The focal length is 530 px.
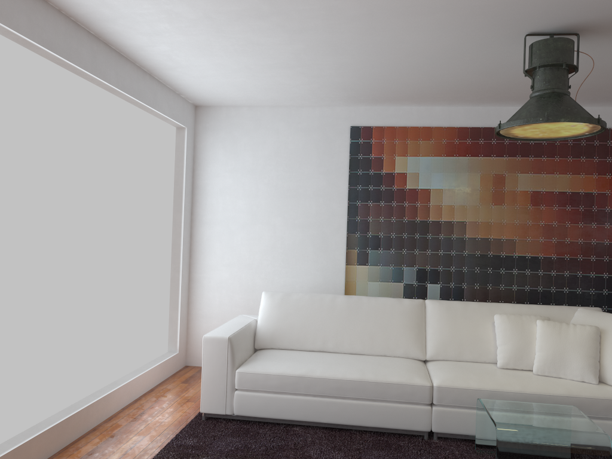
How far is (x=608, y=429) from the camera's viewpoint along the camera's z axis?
3236 mm

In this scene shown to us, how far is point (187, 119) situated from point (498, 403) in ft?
11.6

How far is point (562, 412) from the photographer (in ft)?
9.86

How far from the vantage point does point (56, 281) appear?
6094mm

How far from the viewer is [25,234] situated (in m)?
6.04

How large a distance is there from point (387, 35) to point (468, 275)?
2437mm

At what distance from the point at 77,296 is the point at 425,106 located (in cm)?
437

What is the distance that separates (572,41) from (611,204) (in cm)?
220

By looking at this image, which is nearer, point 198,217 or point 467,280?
point 467,280

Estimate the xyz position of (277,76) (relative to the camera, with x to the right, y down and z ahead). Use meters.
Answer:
(-0.22, -1.17, 4.06)

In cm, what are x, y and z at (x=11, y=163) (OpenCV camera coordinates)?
(-334, -75, 600)

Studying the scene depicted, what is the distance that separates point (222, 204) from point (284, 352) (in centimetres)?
171

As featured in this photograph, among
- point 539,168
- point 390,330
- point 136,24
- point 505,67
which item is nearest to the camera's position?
point 136,24

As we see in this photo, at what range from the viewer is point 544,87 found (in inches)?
116

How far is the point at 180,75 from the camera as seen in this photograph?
4.10m

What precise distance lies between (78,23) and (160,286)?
3.82 m

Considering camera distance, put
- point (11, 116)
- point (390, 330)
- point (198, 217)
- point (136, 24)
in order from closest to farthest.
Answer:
1. point (136, 24)
2. point (390, 330)
3. point (198, 217)
4. point (11, 116)

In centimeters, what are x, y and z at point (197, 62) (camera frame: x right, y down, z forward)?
(-77, -119, 378)

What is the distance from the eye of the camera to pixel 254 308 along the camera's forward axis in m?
5.02

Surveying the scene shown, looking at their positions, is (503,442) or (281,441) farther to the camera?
(281,441)

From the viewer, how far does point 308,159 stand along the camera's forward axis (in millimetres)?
4965

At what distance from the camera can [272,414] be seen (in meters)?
3.52

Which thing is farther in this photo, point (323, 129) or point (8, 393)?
point (8, 393)
